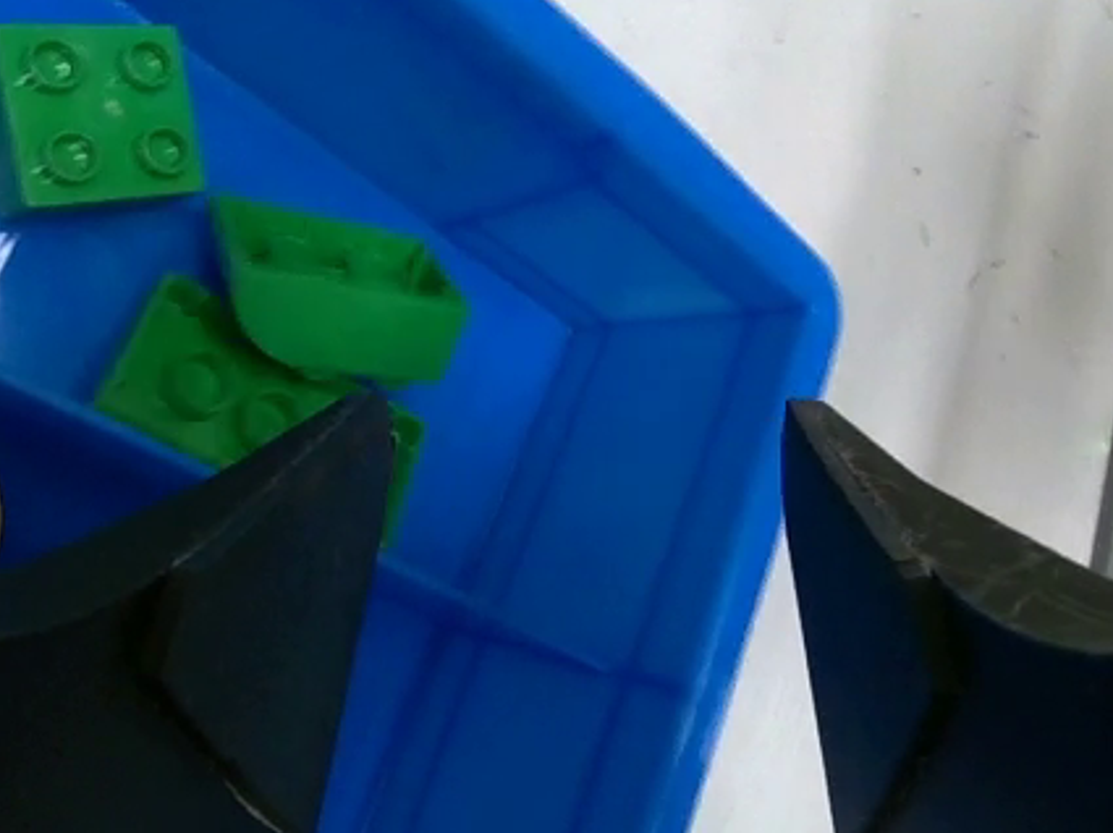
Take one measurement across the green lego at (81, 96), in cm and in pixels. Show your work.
Physical size ≈ 3.1 cm
Edges: (73, 27), (95, 203)
Apparent size = √((95 - 73)² + (203 - 27)²) = 177 px
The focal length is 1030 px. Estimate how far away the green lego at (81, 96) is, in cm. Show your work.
Distance = focal length · physical size / apparent size = 1030 · 3.1 / 177 = 18.0 cm
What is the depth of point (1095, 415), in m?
0.488
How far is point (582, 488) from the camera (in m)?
0.234
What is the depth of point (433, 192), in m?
0.230
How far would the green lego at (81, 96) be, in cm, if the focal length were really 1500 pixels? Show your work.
Distance = focal length · physical size / apparent size = 1500 · 3.1 / 177 = 26.3 cm
